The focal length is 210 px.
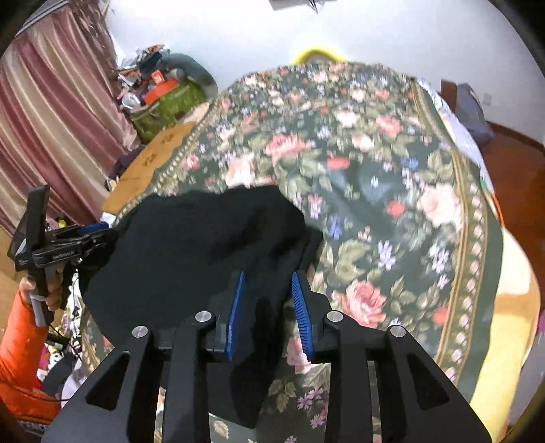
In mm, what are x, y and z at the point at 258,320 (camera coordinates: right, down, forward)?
(-6, 72, 151)

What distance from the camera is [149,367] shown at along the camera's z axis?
0.176ft

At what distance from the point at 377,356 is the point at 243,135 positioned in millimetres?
370

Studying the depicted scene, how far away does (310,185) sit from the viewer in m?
0.24

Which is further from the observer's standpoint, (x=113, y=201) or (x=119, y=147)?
(x=119, y=147)

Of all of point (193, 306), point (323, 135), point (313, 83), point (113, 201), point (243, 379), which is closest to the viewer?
point (243, 379)

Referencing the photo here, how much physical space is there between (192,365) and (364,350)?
5.6 cm

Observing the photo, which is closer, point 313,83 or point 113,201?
point 313,83

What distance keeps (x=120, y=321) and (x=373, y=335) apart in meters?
0.23

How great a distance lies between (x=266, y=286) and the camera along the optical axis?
171 mm

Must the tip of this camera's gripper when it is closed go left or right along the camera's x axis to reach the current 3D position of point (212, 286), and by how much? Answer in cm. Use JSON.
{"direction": "left", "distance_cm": 4.9}

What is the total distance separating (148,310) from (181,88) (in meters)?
1.73

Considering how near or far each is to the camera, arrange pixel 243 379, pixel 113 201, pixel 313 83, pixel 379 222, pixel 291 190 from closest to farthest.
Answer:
1. pixel 243 379
2. pixel 379 222
3. pixel 291 190
4. pixel 313 83
5. pixel 113 201

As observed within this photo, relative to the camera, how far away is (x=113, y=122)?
4.340 ft

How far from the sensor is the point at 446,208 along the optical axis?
16.5cm

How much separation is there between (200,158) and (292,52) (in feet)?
3.76

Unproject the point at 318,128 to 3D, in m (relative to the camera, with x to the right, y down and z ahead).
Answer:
(0.081, -0.153, 0.297)

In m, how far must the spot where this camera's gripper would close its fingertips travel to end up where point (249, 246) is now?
0.07

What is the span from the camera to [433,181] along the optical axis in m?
0.19

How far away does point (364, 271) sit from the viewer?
0.19 metres

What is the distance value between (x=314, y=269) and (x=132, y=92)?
82.67 inches

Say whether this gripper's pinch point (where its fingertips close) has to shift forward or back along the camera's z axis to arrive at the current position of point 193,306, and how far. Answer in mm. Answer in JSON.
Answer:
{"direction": "forward", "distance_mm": 41}

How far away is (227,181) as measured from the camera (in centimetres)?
29.5

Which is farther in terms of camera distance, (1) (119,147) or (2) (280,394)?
(1) (119,147)

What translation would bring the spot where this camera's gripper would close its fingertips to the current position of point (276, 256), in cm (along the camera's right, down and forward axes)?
(0.8, -1.0, 5.8)

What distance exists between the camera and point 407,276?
17.3 centimetres

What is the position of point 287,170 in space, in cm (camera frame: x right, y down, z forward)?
(2.6, -7.0, 25.6)
